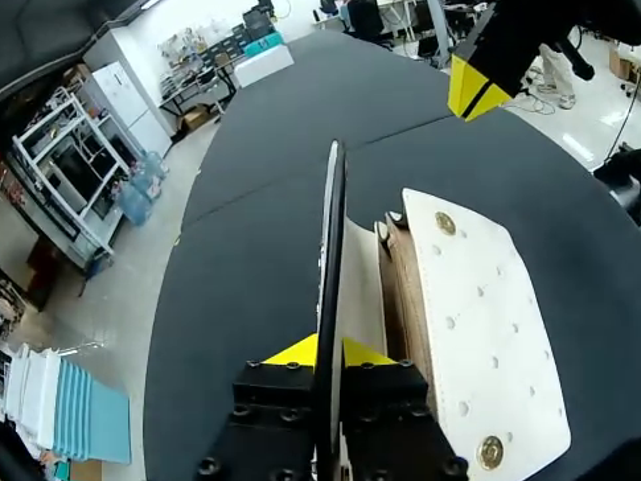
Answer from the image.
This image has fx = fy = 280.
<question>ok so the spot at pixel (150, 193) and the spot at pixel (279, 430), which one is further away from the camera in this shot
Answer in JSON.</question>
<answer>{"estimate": "spot at pixel (150, 193)"}</answer>
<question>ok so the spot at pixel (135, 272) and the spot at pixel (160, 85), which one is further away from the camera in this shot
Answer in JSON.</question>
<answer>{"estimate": "spot at pixel (160, 85)"}</answer>
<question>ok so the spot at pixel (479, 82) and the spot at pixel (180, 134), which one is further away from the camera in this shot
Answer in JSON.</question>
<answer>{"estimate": "spot at pixel (180, 134)"}</answer>
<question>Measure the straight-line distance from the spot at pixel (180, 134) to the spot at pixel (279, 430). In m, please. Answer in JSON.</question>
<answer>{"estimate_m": 5.81}</answer>
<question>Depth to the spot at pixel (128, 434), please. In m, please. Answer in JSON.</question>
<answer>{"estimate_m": 1.05}</answer>
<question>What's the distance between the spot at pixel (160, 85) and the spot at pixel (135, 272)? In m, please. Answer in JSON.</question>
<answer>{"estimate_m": 4.25}</answer>
